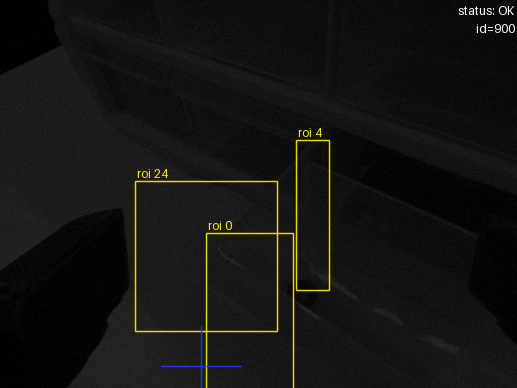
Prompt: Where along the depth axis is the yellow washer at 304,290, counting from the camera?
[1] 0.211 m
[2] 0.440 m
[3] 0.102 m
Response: 1

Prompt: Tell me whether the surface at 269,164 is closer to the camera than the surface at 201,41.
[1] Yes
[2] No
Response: 2

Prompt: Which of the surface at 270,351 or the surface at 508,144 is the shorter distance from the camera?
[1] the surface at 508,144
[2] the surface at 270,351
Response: 1

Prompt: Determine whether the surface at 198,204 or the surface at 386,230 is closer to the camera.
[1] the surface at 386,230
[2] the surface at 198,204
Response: 1

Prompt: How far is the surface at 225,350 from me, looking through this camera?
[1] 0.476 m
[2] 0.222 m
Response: 2

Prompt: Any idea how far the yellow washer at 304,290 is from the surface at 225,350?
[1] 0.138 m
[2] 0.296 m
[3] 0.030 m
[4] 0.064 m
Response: 4

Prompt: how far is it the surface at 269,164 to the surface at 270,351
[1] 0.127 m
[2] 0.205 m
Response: 1

